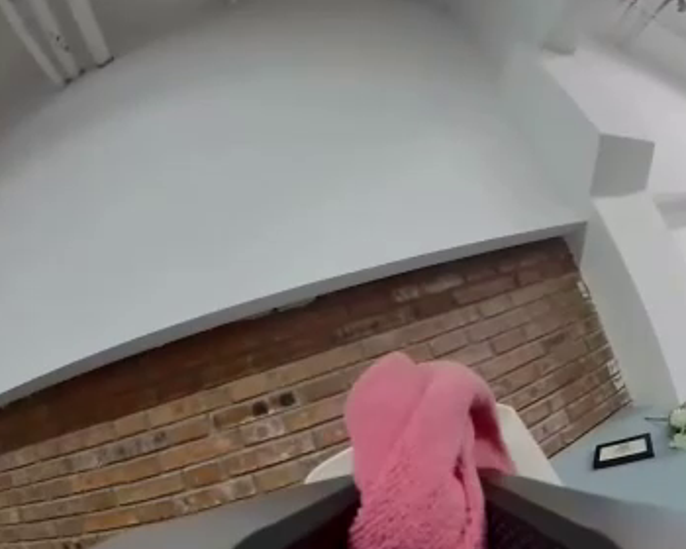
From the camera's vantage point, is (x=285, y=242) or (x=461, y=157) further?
(x=461, y=157)

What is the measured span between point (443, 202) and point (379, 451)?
779 mm

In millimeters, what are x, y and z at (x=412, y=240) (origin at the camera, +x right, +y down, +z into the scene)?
(169, -88, 721)

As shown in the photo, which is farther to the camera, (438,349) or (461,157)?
(461,157)

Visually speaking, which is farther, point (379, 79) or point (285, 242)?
point (379, 79)

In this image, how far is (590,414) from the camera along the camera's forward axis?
64.8 centimetres

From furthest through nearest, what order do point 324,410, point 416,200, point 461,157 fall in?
point 461,157 > point 416,200 > point 324,410

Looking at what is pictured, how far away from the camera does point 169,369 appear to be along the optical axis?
0.71 m

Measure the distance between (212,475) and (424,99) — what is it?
4.222ft

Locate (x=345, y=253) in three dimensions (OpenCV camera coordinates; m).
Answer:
(0.006, -0.049, 0.700)

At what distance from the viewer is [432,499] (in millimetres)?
67

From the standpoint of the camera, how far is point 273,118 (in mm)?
875

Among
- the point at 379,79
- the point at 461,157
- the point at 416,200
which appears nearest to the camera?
the point at 416,200

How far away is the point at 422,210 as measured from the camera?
0.76 metres

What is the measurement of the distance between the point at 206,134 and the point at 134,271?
0.44 meters

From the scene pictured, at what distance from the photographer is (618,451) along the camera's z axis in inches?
16.84

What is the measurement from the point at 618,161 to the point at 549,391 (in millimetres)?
808

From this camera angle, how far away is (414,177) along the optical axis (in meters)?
0.80

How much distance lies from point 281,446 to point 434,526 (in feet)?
2.26

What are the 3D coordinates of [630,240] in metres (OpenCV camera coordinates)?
(0.915, -0.157, 0.697)

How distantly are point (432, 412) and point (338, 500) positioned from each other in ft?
0.14

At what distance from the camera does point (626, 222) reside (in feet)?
2.38

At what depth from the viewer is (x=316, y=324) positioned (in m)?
0.76
